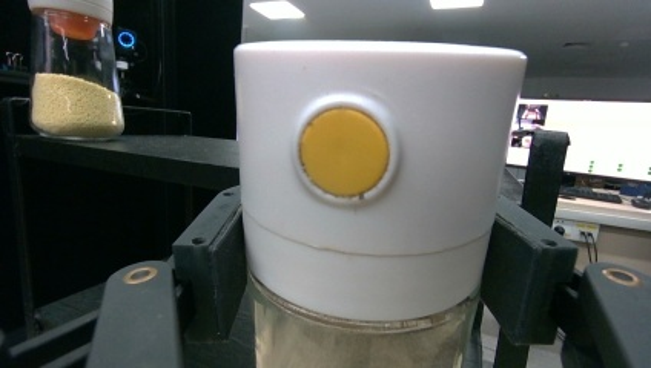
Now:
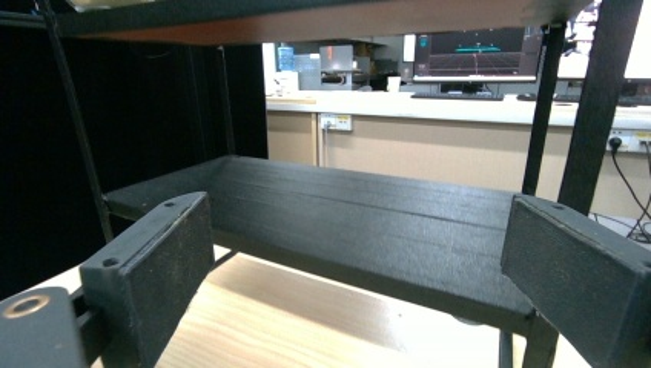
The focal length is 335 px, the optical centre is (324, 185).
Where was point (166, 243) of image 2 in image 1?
on the gripper
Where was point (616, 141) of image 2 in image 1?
[560, 230]
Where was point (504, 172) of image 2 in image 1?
hidden
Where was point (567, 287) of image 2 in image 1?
on the gripper
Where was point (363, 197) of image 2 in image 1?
hidden
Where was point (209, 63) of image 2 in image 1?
[183, 123]
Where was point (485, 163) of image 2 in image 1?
hidden
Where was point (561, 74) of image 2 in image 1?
[511, 161]
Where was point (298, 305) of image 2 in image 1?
out of view
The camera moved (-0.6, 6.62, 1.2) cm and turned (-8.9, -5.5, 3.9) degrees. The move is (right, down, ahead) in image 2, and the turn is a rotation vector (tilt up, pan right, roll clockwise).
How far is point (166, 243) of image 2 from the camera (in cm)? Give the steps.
In image 1: it moves with the camera, so can't triangulate
Estimated depth: about 7.3 cm
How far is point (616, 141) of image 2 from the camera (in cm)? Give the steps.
In image 1: (560, 230)
Lens distortion: small
Without the rotation = (560, 230) rotated by (8.9, 5.5, -3.9) degrees = (611, 161)
Parallax in y = 161 - 141 = 20 px
Pixels from centre = 161 - 185 = -24 px
Depth = (focal length * move down - pixels from centre * move ahead) / parallax = (335 * 6.62 - (-24) * 1.2) / 20 = (2217.7 - (-28.8)) / 20 = 2246.5 / 20 = 112.3 cm
